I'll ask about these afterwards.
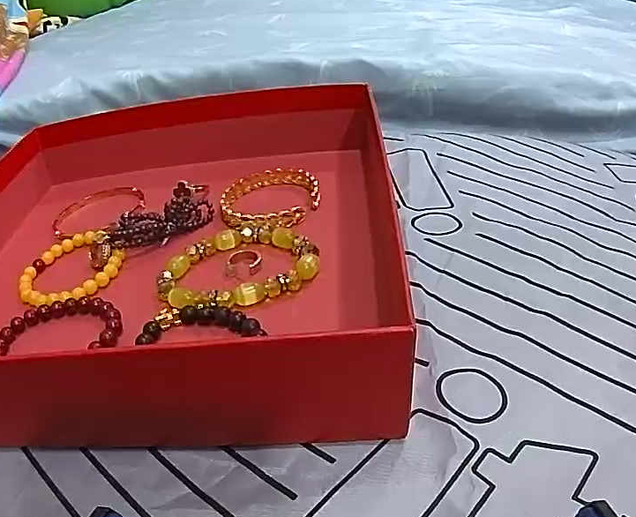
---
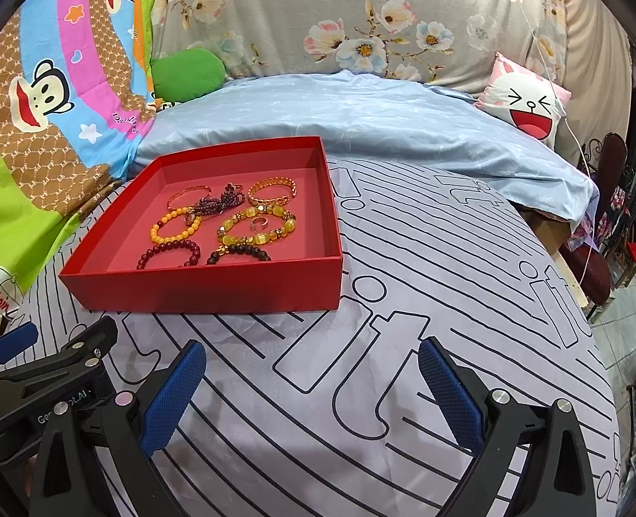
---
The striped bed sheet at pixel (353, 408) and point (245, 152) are 0.328 m apart.
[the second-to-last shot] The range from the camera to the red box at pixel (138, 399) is 0.164 m.
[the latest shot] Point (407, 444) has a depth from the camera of 0.115 m.
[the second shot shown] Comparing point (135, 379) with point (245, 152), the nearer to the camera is point (135, 379).
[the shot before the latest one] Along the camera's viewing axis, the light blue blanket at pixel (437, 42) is 0.504 m out.
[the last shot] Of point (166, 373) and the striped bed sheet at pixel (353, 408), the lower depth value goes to point (166, 373).
